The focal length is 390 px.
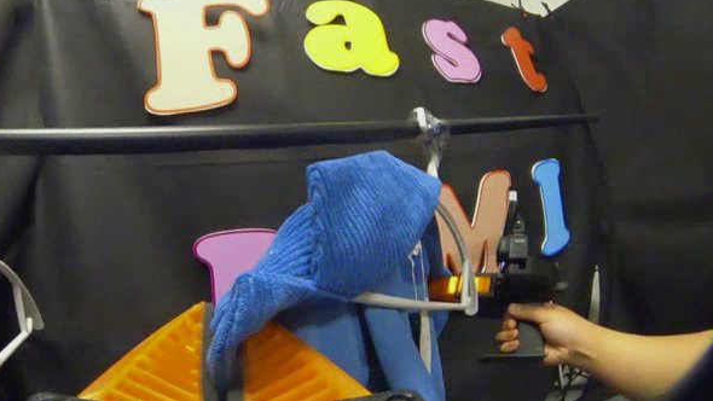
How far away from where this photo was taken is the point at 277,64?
0.662 m

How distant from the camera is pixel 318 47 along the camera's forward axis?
2.337 ft

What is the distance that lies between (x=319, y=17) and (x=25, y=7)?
600 mm

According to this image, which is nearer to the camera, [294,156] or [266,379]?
[266,379]

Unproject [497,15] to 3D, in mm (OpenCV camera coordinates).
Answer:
(532, -644, 1111)

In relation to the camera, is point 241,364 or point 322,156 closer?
point 241,364

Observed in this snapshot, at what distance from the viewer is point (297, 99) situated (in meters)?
0.668

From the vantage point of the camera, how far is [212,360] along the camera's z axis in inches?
3.99

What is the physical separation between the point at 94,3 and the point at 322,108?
0.511 meters

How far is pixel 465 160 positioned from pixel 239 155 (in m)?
0.483

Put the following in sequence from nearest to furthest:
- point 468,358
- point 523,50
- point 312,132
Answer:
1. point 312,132
2. point 468,358
3. point 523,50

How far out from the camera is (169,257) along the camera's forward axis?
0.527m

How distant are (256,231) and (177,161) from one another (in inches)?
7.04

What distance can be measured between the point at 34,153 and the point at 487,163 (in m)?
0.848

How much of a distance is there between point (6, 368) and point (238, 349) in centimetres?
52.5

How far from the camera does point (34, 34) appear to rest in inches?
16.89

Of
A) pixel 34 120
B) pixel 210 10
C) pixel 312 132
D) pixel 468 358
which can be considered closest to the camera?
pixel 312 132

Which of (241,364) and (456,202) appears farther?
(456,202)

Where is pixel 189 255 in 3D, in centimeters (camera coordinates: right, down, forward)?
(-24.4, 10.3, 54.2)

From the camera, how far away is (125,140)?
171mm

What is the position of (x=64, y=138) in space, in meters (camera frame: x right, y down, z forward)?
(-0.145, -0.031, 0.151)

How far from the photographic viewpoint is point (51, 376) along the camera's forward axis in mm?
388

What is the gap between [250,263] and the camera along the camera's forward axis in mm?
583
